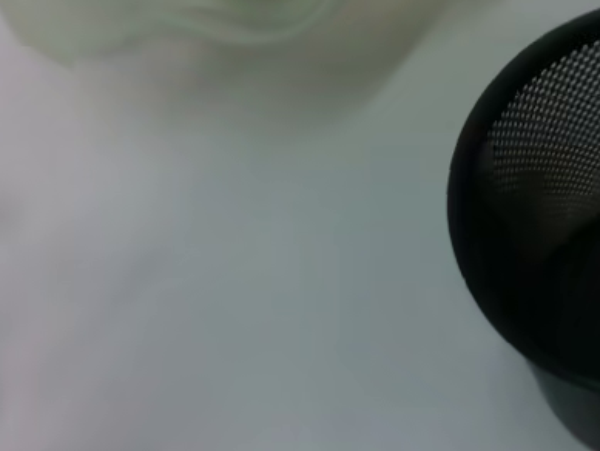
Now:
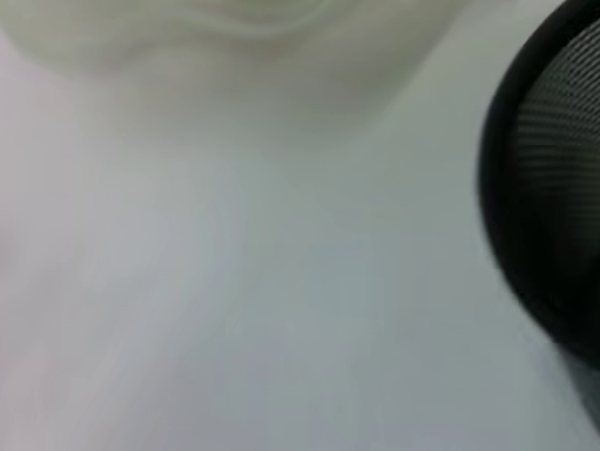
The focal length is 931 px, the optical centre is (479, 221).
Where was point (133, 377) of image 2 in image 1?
[136, 356]
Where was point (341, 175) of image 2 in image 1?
[328, 170]
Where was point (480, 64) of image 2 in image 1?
[457, 68]
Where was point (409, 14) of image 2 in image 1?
[391, 19]
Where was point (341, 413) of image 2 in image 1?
[328, 390]
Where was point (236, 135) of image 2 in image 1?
[229, 130]
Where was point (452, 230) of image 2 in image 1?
[430, 224]
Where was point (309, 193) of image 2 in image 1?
[298, 187]
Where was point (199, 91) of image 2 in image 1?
[194, 88]
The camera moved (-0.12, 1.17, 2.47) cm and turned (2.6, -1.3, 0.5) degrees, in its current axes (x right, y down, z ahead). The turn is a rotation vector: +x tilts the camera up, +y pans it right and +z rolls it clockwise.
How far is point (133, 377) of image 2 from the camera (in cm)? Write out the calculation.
Same point in image 1: (136, 356)
Lens distortion: small
With the camera's turn undone = (136, 356) rotated by (-2.6, 1.3, -0.5) degrees = (159, 401)
Parallax in x = 159 - 133 = 26 px
Pixels from centre = 159 - 479 = -320 px
Depth = (focal length * move right - pixels from centre * move ahead) / parallax = (931 * (-0.12) - (-320) * 2.47) / 26 = (-111.72 - (-790.4)) / 26 = 678.68 / 26 = 26.1 cm
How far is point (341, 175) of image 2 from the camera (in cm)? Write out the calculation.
Same point in image 1: (328, 170)
Lens distortion: small
With the camera's turn undone = (328, 170) rotated by (-2.6, 1.3, -0.5) degrees = (350, 214)
Parallax in y = 214 - 175 = 39 px
Pixels from centre = 214 - 221 = -7 px
Depth = (focal length * move down - pixels from centre * move ahead) / parallax = (931 * 1.17 - (-7) * 2.47) / 39 = (1089.27 - (-17.29)) / 39 = 1106.56 / 39 = 28.4 cm
